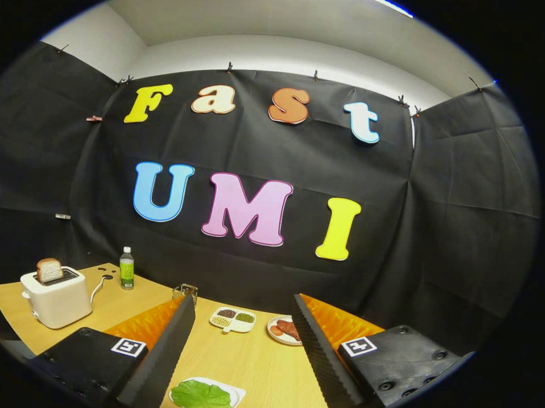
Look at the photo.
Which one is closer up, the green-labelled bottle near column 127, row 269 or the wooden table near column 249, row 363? the wooden table
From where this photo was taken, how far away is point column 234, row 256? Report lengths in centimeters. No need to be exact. 83 centimeters
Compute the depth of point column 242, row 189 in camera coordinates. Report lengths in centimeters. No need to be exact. 85 centimeters
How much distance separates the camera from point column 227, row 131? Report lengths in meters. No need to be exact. 0.88 meters
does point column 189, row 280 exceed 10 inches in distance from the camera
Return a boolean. true
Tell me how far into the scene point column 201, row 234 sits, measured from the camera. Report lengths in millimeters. 836 millimeters
